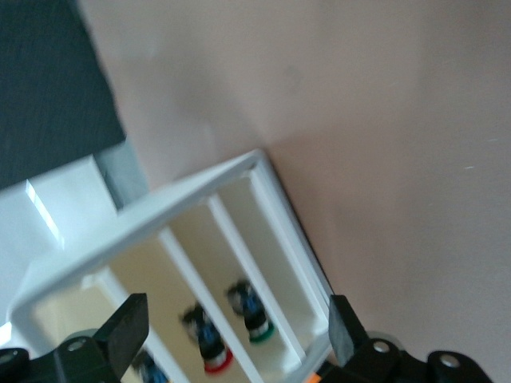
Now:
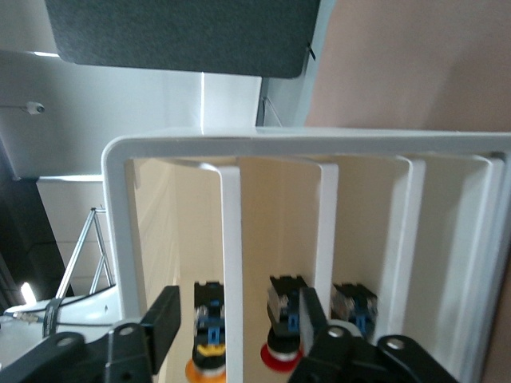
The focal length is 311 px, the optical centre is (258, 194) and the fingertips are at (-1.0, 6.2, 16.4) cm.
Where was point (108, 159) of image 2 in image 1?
[14, 320]
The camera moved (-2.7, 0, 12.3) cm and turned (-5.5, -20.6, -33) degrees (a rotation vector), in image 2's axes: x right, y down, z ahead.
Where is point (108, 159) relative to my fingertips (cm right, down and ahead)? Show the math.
Match in image 1: (14, 320)
Lens distortion: small
Corrected for the turn = (14, 320) rotated by (5.5, 20.6, 33) degrees = (143, 174)
Parallax in x = 143 - 108 = 35 px
Pixels from centre = 143 - 258 = -115 px
Depth = (focal length * move right - pixels from centre * move ahead) / parallax = (311 * (-2.7) - (-115) * 12.3) / 35 = (-839.7 - (-1414.5)) / 35 = 574.8 / 35 = 16.4 cm
Right of the camera = (x - centre x) * depth / focal length = (108 - 258) * 16.4 / 311 = -7.9 cm
Down from the camera = (y - centre y) * depth / focal length = (159 - 194) * 16.4 / 311 = -1.8 cm
From the fingertips = (right, down, depth) - fingertips = (-7.9, -1.8, 16.4) - (-1.0, 6.2, 16.4) = (-6.9, -8.0, 0.0) cm
Between the fingers? no
